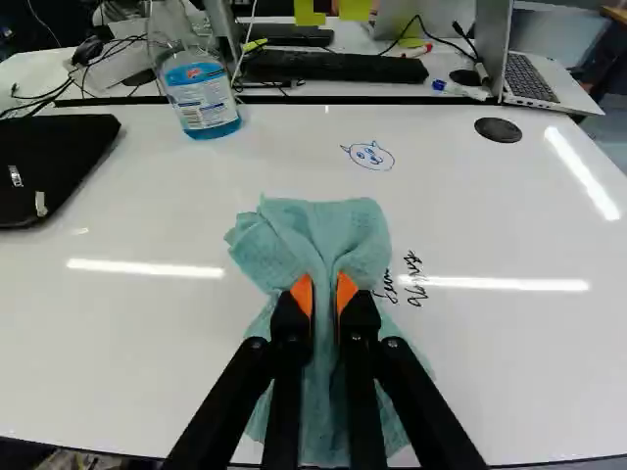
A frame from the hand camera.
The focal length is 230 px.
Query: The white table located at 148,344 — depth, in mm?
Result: It's about 249 mm away.
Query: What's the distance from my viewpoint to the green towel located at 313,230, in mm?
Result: Roughly 185 mm from the viewpoint.
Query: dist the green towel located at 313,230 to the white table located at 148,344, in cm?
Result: About 22.5 cm apart.
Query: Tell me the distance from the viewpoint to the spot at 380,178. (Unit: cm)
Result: 39.1 cm.
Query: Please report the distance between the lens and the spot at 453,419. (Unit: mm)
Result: Somewhere near 89 mm.
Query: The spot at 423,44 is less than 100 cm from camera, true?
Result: yes
